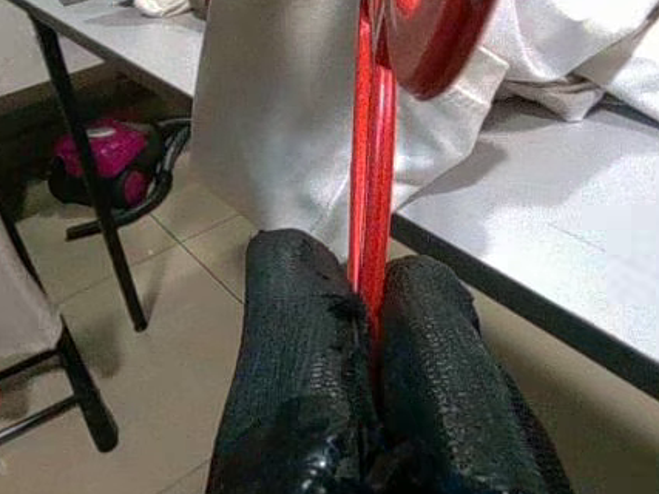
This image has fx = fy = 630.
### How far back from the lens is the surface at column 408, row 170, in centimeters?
Approx. 28.8 centimeters

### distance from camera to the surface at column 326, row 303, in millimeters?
Approx. 73 millimeters

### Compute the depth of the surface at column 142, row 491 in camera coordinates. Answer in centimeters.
Approx. 94.1 centimeters

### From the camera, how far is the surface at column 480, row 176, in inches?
Approx. 12.6 inches

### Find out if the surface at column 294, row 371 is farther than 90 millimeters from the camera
No

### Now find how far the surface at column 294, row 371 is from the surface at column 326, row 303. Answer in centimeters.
Approx. 1.1 centimeters

